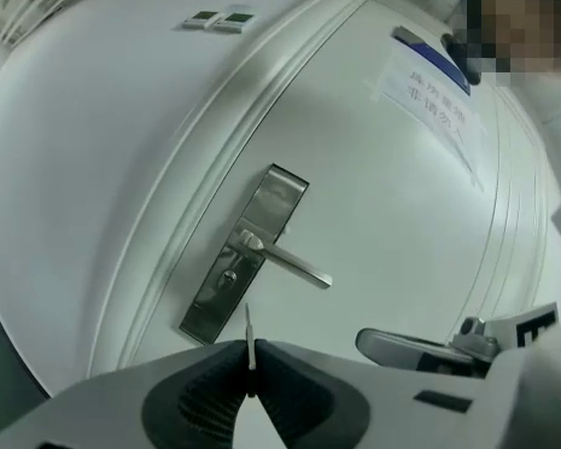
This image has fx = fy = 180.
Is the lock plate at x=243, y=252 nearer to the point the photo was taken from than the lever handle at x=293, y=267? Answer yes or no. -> no
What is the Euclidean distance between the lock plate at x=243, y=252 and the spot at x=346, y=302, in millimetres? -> ~193 millimetres
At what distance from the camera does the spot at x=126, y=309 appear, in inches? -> ~9.4 inches
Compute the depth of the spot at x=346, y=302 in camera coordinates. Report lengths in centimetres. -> ~28.8 centimetres
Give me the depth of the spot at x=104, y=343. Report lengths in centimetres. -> ~22.0 centimetres
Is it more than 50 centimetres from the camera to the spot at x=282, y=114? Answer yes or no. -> no
